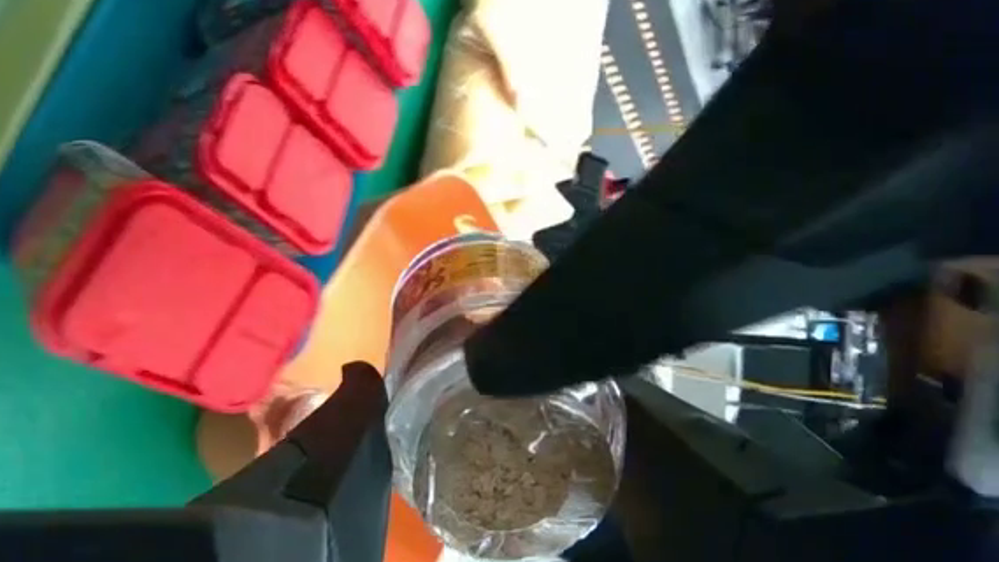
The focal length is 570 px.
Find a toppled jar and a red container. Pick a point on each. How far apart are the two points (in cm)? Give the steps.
Toppled jar: pixel (504, 462), depth ≈ 7.8 cm
Red container: pixel (229, 148), depth ≈ 19.5 cm
Offset across the image ≈ 11.0 cm
Depth offset = 19.5 - 7.8 = 11.7 cm
Distance = sqrt(offset across the image^2 + depth offset^2) = sqrt(11.0^2 + 11.7^2) = 16.1 cm
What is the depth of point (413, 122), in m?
0.402
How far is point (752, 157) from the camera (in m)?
0.070
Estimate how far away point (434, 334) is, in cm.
9.0
